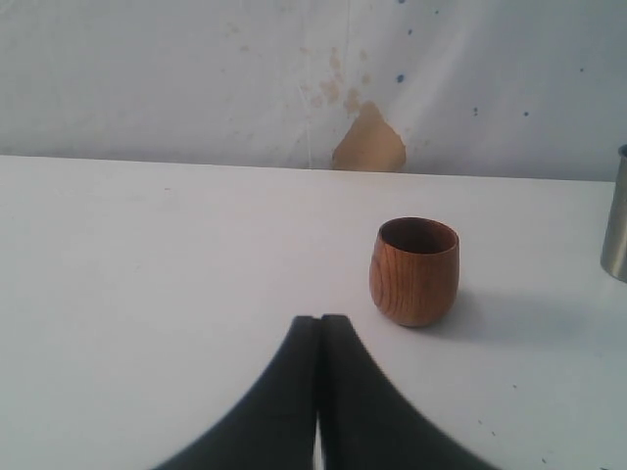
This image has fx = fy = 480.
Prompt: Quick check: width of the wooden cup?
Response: Roughly 7 centimetres

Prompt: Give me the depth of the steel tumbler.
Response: Roughly 48 centimetres

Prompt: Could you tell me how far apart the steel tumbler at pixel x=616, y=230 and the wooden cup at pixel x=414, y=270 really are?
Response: Roughly 24 centimetres

